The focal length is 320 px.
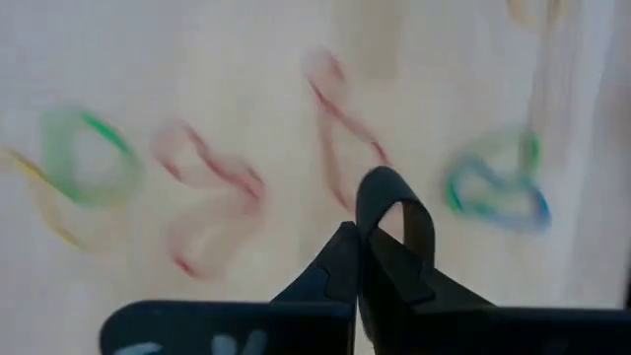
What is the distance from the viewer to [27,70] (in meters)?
0.211

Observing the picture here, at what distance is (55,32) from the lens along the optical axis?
0.689ft

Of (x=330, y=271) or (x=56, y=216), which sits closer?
(x=330, y=271)

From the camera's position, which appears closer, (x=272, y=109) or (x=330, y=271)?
(x=330, y=271)

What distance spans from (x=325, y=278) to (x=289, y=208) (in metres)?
0.153

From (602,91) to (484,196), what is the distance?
0.108 metres

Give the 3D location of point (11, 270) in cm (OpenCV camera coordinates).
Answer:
(-21.2, 6.2, 21.8)

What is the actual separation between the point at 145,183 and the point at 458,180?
214 mm

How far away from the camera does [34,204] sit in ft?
0.708

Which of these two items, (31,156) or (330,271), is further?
(31,156)

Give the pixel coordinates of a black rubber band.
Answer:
[419,222]

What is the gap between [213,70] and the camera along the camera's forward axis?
0.697 ft

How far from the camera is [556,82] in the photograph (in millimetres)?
215

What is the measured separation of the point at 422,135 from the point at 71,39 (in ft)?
0.799

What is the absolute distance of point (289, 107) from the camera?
0.703 ft

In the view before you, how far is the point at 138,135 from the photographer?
0.214m

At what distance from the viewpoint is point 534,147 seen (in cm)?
21.7

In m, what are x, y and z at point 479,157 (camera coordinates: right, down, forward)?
(0.110, -0.016, 0.217)
